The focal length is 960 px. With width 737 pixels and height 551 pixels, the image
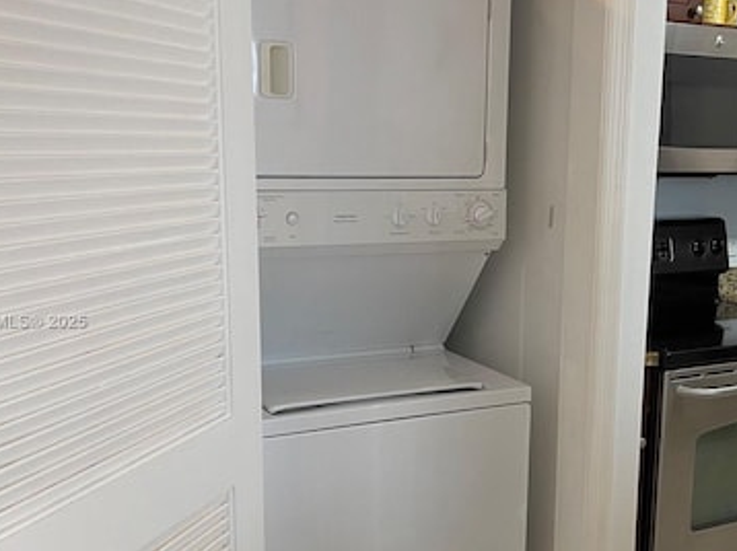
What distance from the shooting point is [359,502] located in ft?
6.30

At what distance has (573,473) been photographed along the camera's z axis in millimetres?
2058

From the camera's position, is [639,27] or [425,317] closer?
[639,27]

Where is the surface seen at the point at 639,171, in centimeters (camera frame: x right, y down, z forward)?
(55, -21, 193)

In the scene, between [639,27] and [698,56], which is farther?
[698,56]

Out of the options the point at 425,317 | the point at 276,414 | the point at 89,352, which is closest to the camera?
the point at 89,352

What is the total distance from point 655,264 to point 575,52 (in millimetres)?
1035

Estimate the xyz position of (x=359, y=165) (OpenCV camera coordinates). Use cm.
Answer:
(-2, -22, 197)

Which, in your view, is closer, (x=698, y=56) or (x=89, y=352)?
(x=89, y=352)

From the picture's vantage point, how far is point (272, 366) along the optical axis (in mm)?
2137

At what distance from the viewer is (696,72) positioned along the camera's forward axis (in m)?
2.41

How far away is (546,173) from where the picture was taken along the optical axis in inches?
82.6

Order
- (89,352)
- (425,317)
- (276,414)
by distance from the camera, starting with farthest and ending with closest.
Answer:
(425,317) > (276,414) > (89,352)

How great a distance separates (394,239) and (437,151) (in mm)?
208

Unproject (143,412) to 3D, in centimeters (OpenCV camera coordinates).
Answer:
(-28, 17, 124)

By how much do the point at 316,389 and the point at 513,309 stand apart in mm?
546

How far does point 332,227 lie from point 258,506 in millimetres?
640

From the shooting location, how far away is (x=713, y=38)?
243 cm

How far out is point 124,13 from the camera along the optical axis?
1184 millimetres

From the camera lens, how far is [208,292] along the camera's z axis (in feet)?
4.51

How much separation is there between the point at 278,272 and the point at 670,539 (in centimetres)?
123

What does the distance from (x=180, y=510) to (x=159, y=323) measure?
259mm

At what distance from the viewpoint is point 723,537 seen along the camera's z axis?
2.46 metres
